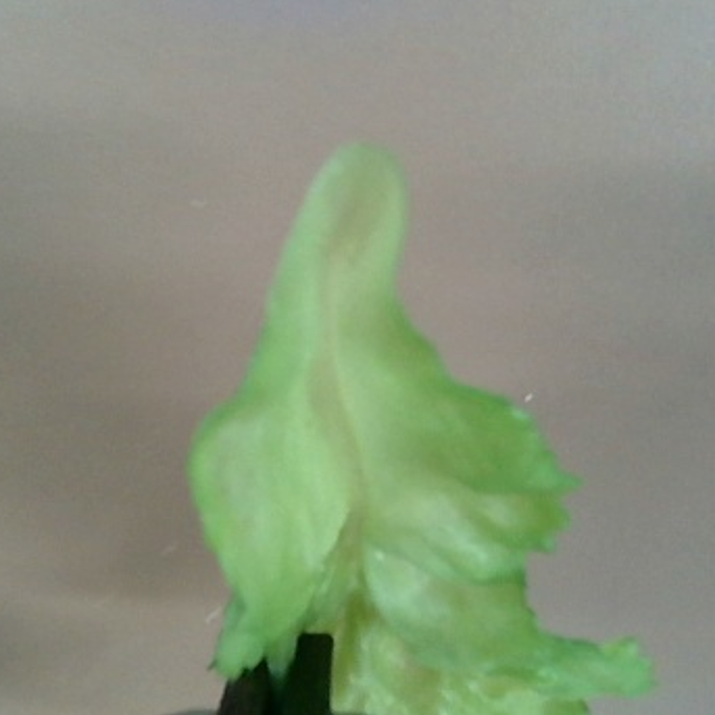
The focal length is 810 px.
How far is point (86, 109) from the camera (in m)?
0.239
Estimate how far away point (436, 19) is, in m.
0.229
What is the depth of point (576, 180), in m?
0.248
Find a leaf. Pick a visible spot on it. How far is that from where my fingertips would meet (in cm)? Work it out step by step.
Where the fingertips would meet: at (289, 682), depth ~ 16.4 cm
Leaf: at (376, 499), depth ~ 14.9 cm
Ahead = object depth - fingertip depth = 14.9 - 16.4 = -1.5 cm
Right of the fingertips ~ 1.7 cm
Down from the fingertips ~ -3.9 cm
Total distance = sqrt(ahead**2 + right**2 + down**2) = sqrt((-1.5)**2 + 1.7**2 + (-3.9)**2) = 4.5 cm
